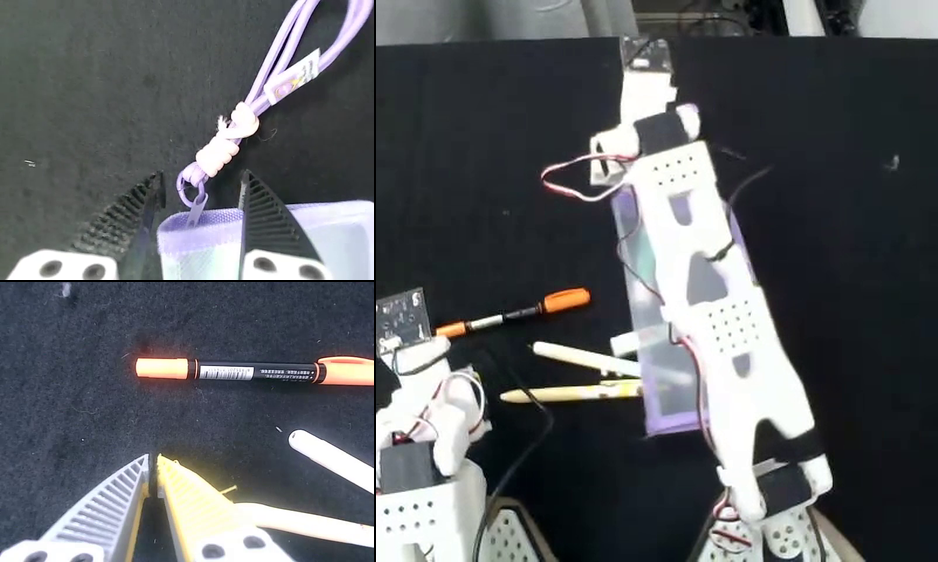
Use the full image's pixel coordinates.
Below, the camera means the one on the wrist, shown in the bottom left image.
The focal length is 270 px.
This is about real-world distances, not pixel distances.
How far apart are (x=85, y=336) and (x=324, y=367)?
0.139 m

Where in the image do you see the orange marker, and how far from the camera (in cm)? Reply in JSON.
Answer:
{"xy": [251, 372], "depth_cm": 15.0}

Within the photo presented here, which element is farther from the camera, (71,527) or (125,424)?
(125,424)

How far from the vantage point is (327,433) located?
154 mm

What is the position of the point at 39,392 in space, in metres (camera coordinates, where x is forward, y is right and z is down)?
(0.156, -0.082, -0.015)

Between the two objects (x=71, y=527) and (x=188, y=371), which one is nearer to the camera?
(x=71, y=527)

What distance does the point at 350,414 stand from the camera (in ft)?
0.513

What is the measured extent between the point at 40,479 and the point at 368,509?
18.7 centimetres

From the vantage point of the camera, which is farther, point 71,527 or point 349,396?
point 349,396

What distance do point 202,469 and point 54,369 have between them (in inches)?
4.11

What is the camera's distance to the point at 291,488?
5.95 inches

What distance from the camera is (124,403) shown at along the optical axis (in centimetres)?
15.5

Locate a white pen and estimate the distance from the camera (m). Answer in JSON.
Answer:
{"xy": [333, 460], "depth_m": 0.145}

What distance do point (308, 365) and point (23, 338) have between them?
0.545ft

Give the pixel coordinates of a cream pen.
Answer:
(303, 523)

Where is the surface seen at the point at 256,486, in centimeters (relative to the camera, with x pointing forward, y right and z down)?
(15.1, 4.3, 3.9)

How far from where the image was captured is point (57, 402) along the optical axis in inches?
6.12

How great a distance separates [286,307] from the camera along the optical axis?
0.163m

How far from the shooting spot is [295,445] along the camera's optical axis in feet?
0.495

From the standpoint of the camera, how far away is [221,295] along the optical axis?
0.162m

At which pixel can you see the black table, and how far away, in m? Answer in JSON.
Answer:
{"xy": [59, 369], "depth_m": 0.157}
